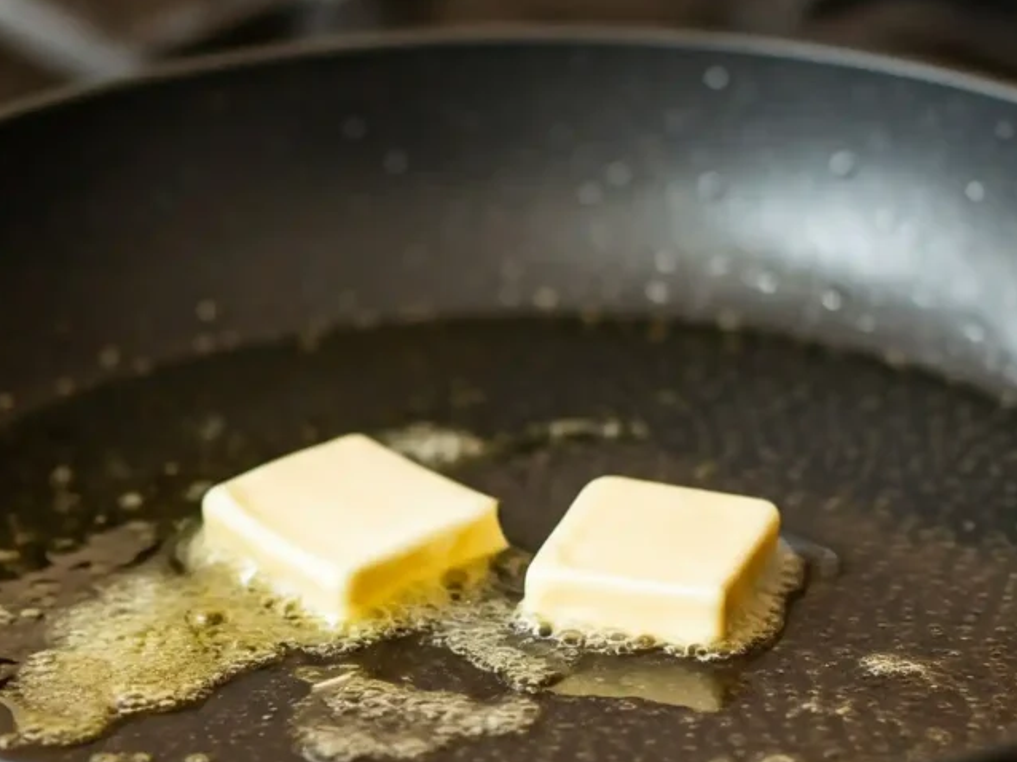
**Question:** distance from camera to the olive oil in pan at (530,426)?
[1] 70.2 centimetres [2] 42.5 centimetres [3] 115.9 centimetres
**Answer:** [1]

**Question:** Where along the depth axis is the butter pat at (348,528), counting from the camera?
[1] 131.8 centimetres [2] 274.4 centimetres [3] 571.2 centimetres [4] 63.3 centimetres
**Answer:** [4]

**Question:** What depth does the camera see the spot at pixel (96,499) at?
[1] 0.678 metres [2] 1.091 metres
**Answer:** [1]

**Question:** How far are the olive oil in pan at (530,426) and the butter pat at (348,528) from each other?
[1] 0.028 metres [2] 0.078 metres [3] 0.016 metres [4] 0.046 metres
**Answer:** [2]

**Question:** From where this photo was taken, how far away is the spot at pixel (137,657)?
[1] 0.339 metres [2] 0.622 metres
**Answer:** [2]

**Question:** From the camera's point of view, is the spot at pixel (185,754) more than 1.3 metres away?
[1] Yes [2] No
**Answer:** [2]

